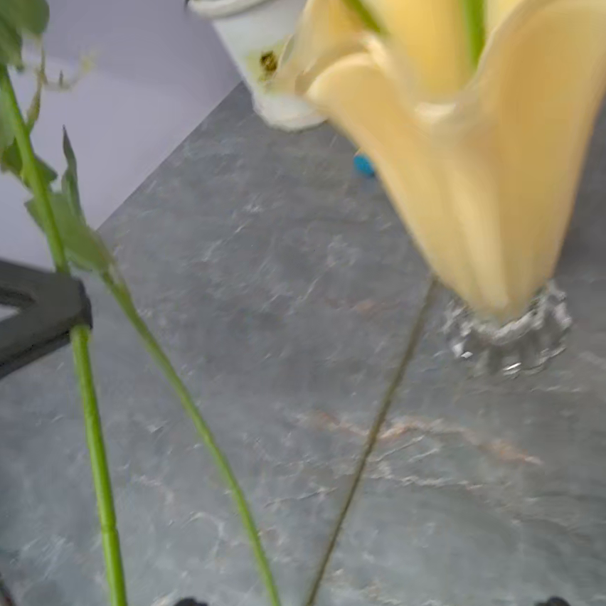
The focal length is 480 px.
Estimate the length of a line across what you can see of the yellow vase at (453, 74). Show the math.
Real size ≈ 12.3 cm
Endpoints: (305, 9), (590, 134)
Apparent size = √((590 - 305)² + (134 - 9)²) = 311 px
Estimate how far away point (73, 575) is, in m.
0.37
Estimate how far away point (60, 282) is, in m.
0.18
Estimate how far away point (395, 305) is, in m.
0.40
